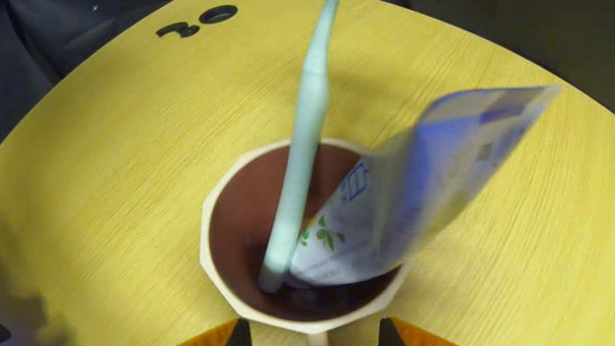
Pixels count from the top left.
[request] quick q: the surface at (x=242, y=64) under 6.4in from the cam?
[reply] nope
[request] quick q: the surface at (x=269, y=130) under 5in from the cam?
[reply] nope
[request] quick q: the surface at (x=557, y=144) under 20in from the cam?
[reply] yep
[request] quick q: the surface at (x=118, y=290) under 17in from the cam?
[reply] yep
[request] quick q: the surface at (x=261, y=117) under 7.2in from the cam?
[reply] nope
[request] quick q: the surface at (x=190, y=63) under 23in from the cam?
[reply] yep
